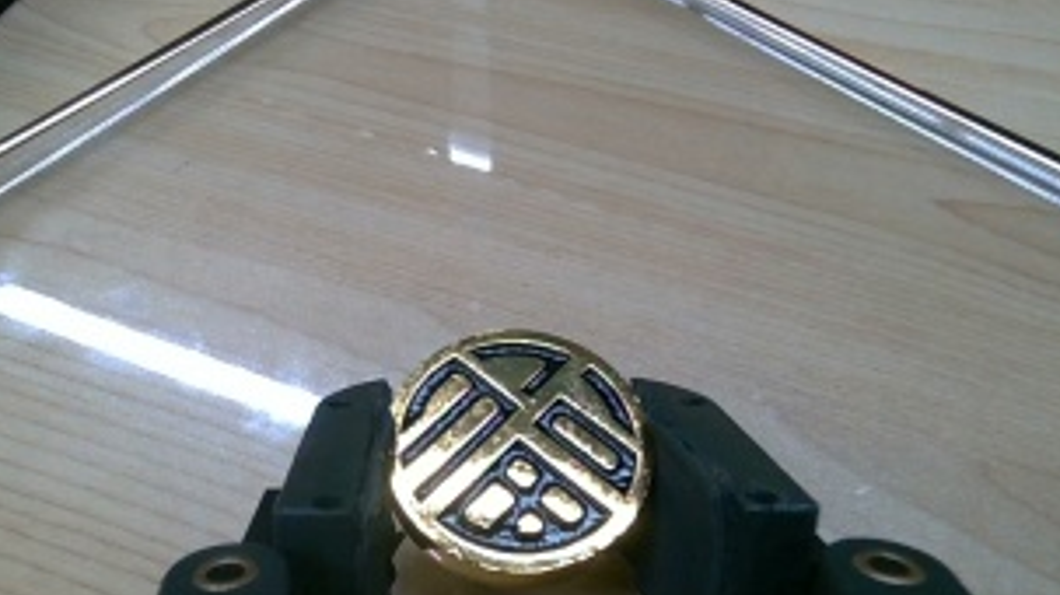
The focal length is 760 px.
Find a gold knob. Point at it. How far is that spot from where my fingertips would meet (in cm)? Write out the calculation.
Where the fingertips would meet: pixel (503, 429), depth ≈ 11.2 cm
Gold knob: pixel (519, 453), depth ≈ 8.6 cm
Ahead = object depth - fingertip depth = 8.6 - 11.2 = -2.6 cm
Right of the fingertips ≈ 0.0 cm
Down from the fingertips ≈ 0.1 cm
Straight-line distance = √(ahead² + right² + down²) = √((-2.6)² + 0.0² + 0.1²) = 2.6 cm
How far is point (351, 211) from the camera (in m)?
0.15
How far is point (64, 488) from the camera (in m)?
0.12
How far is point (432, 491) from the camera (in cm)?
8.5
